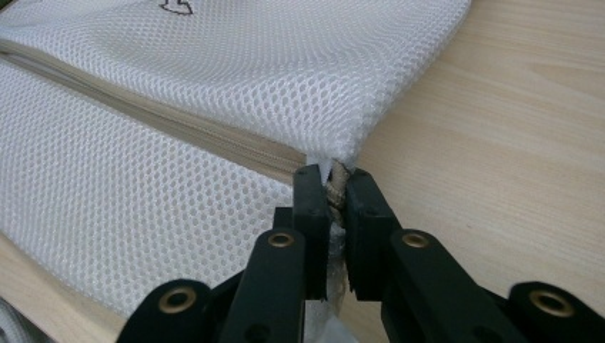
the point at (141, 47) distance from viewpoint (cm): 19
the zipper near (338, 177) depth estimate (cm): 10
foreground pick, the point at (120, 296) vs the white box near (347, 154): can't see any white box
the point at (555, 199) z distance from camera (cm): 15
